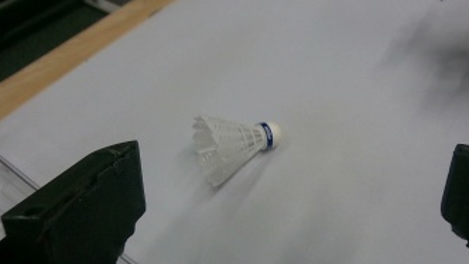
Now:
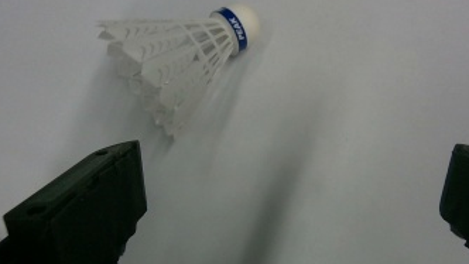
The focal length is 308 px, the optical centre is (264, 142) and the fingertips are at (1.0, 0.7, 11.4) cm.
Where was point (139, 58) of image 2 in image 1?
[211, 129]
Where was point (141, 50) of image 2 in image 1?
[214, 126]
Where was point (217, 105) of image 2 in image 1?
[248, 177]
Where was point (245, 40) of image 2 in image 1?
[271, 140]
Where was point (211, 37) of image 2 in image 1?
[253, 138]
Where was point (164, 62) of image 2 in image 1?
[224, 134]
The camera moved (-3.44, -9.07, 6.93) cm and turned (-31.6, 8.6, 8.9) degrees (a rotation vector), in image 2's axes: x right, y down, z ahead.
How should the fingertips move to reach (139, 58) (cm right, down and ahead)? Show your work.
Match in image 1: (211, 129)
Lens distortion: small
Corrected for the turn = (211, 129) rotated by (31.6, -8.6, -8.9) degrees = (127, -55)
Shift in y = -55 − 58 = -113 px
Pixels from centre = -55 − 142 = -197 px
Depth = (focal length × move down − pixels from centre × move ahead) / shift = (308 × (-9.07) − (-197) × 6.93) / (-113) = (-2793.56 − (-1365.21)) / (-113) = -1428.35 / (-113) = 12.6 cm
Right of the camera = (x − centre x) × depth / focal length = (139 − 264) × 12.6 / 308 = -5.1 cm
Down from the camera = (y − centre y) × depth / focal length = (58 − 142) × 12.6 / 308 = -3.4 cm
From the fingertips = (right, down, depth) − fingertips = (-5.1, -3.4, 12.6) − (1.0, 0.7, 11.4) = (-6.1, -4.1, 1.2) cm
Between the fingers? no
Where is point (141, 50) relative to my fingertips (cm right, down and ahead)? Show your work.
Match in image 1: (214, 126)
Lens distortion: small
Corrected for the turn = (214, 126) rotated by (31.6, -8.6, -8.9) degrees = (130, -60)
Shift in y = -60 − 50 = -110 px
Pixels from centre = -60 − 142 = -202 px
Depth = (focal length × move down − pixels from centre × move ahead) / shift = (308 × (-9.07) − (-202) × 6.93) / (-110) = (-2793.56 − (-1399.86)) / (-110) = -1393.7 / (-110) = 12.7 cm
Right of the camera = (x − centre x) × depth / focal length = (141 − 264) × 12.7 / 308 = -5.1 cm
Down from the camera = (y − centre y) × depth / focal length = (50 − 142) × 12.7 / 308 = -3.8 cm
From the fingertips = (right, down, depth) − fingertips = (-5.1, -3.8, 12.7) − (1.0, 0.7, 11.4) = (-6.1, -4.5, 1.3) cm
Between the fingers? no
